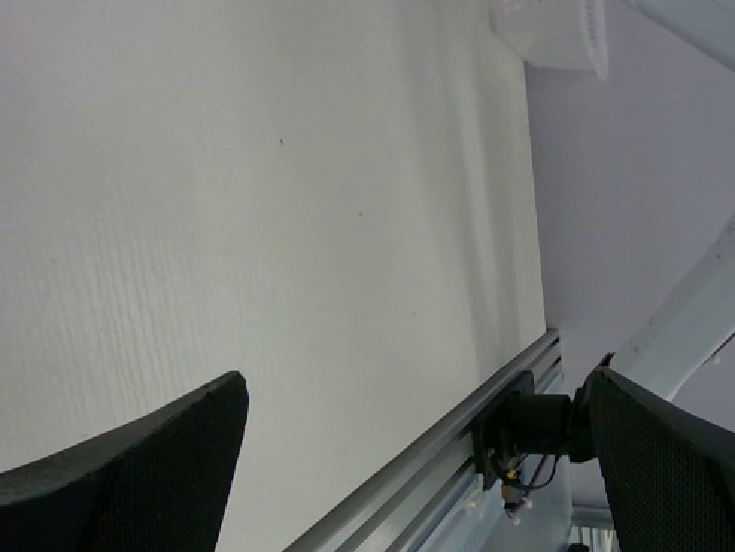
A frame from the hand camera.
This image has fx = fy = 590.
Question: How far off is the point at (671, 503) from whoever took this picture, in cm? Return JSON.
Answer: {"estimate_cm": 9.2}

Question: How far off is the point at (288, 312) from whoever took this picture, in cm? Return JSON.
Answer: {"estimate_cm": 30.9}

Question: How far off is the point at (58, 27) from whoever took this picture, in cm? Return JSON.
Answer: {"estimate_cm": 21.3}

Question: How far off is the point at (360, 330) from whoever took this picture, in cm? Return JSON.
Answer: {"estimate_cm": 37.0}

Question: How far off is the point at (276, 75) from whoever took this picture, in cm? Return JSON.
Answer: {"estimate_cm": 31.6}

